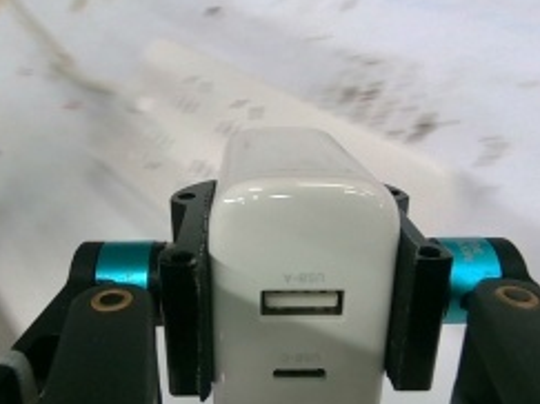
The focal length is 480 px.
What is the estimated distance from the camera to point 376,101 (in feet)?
0.826

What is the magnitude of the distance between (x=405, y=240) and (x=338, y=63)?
0.661 ft

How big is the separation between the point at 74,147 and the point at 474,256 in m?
0.327

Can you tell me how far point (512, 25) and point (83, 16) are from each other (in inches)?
13.38

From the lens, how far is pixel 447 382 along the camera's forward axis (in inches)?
7.47

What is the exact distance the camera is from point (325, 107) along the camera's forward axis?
265 millimetres

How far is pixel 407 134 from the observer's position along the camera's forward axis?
0.237 meters

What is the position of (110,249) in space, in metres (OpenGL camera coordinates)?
(-0.030, -0.009, -0.089)

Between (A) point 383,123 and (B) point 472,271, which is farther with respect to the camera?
(A) point 383,123

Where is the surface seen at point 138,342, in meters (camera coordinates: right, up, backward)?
(-0.018, -0.019, -0.063)

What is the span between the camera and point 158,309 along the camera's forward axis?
8.5 cm

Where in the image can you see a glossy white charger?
(303, 311)

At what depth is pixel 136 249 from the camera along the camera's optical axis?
90 millimetres

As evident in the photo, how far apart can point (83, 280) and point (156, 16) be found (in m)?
0.327

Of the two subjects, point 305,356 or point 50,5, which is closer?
point 305,356

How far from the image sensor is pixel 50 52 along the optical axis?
42.2cm

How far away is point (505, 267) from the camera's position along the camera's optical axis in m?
0.089

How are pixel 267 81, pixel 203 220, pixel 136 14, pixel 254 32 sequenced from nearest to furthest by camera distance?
1. pixel 203 220
2. pixel 267 81
3. pixel 254 32
4. pixel 136 14
